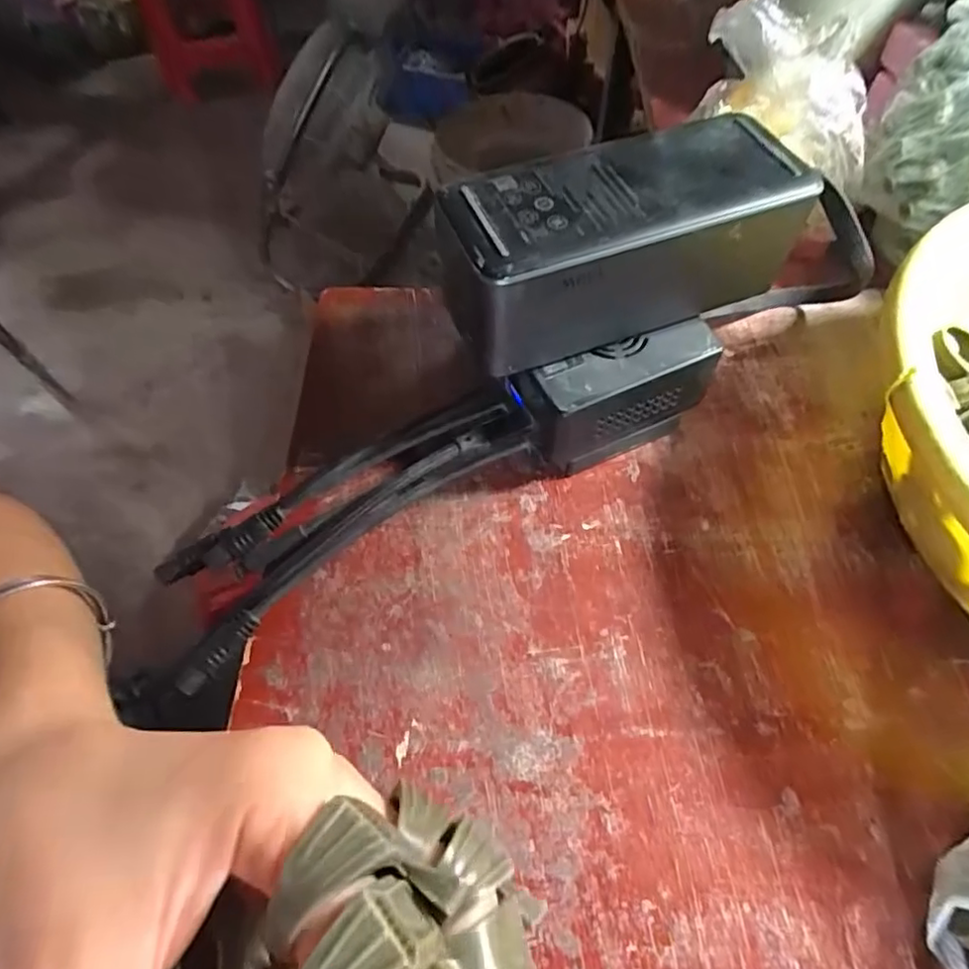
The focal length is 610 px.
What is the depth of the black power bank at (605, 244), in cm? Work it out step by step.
Edge pixels: (442, 287), (823, 182)
True size ≈ 14.6 cm
Size in the image = √((823 − 442)² + (287 − 182)²) = 395 px
Distance = focal length × true size / size in the image = 610 × 14.6 / 395 = 22.5 cm
